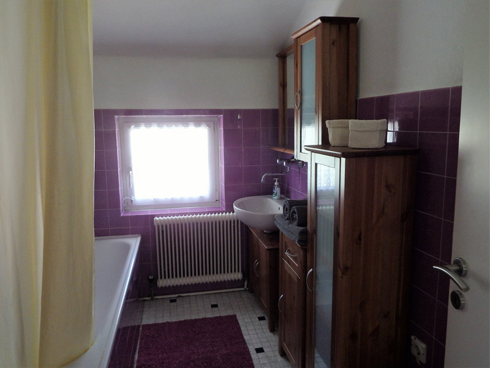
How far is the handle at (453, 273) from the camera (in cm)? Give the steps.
Opposite edges: (435, 265), (467, 291)
Real size ≈ 11.4 cm
Size in the image = sqrt((467 - 435)^2 + (291 - 265)^2) = 41 px
Focal length ≈ 340 px
Distance from the camera = focal length * real size / size in the image = 340 * 11.4 / 41 = 94.5 cm
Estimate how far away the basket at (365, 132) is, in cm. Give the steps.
Opposite edges: (348, 134), (386, 134)
Real size ≈ 15.8 cm
Size in the image = 386 - 348 = 38 px
Distance from the camera = focal length * real size / size in the image = 340 * 15.8 / 38 = 141.4 cm
